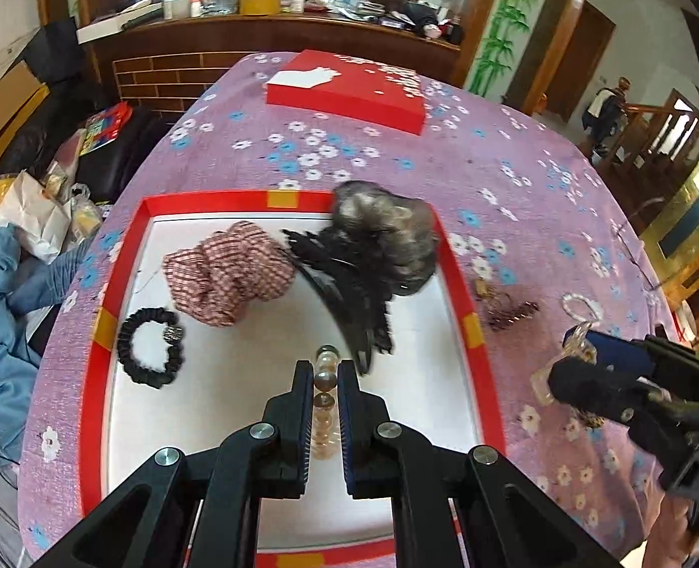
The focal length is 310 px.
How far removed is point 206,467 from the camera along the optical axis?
0.064 metres

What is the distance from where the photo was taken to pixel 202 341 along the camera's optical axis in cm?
19.0

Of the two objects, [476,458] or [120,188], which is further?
[120,188]

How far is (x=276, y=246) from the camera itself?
216 millimetres

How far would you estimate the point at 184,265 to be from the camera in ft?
0.608

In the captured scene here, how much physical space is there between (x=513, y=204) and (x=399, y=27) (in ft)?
1.933

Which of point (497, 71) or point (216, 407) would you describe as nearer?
point (216, 407)

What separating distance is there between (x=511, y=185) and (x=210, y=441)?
470 mm

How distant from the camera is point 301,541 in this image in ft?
0.448

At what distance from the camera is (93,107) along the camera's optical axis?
0.641 metres

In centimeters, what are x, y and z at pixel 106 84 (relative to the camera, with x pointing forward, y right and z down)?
(67.5, -85.4, -73.2)

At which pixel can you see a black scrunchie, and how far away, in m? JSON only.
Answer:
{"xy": [150, 351], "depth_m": 0.177}

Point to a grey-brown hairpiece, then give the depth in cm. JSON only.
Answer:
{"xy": [389, 235], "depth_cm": 19.6}

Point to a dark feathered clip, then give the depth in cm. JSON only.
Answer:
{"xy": [354, 301], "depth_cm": 19.7}

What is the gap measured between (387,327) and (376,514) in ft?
0.401

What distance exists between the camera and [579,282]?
1.039ft

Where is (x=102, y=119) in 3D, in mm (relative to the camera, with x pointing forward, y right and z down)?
(636, -759, -530)

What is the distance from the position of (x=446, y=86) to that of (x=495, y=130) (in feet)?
0.599

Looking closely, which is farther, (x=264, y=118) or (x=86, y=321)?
(x=264, y=118)

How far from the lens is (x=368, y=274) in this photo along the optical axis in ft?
0.677

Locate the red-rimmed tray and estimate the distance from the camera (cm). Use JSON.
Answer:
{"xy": [472, 331], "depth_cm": 21.9}

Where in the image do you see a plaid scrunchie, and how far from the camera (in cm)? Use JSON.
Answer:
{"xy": [228, 275], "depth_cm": 18.5}
